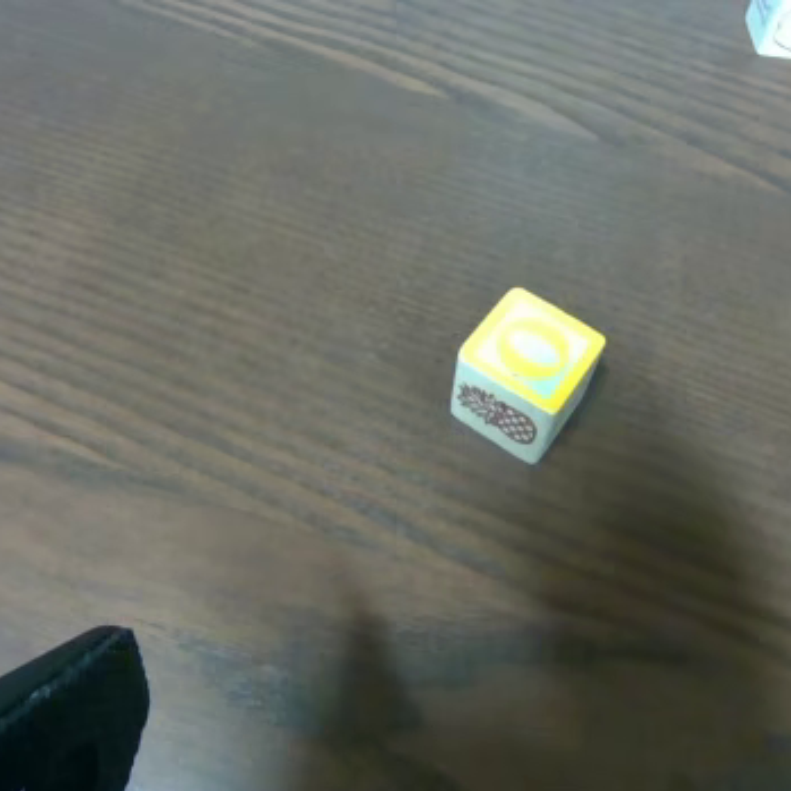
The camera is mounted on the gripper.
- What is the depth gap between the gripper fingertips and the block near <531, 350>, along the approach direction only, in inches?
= 4.3
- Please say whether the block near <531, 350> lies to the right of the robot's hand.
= yep
